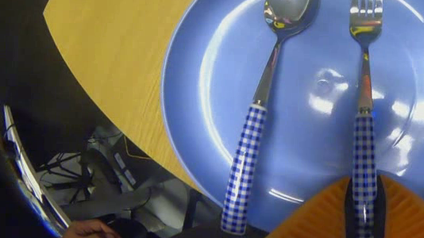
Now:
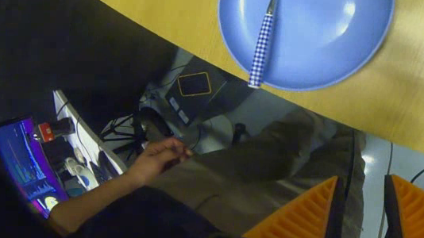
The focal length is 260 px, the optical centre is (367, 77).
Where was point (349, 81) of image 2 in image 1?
hidden
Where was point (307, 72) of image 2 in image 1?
hidden
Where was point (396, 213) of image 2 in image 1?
on the gripper
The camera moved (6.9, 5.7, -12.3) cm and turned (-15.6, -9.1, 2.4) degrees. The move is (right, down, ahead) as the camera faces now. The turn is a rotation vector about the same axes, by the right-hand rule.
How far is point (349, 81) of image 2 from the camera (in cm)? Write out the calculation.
Same point in image 1: hidden, so can't triangulate
Depth by eye ≈ 29.0 cm
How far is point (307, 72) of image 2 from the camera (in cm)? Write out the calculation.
Same point in image 1: hidden, so can't triangulate
Depth by eye ≈ 27.6 cm
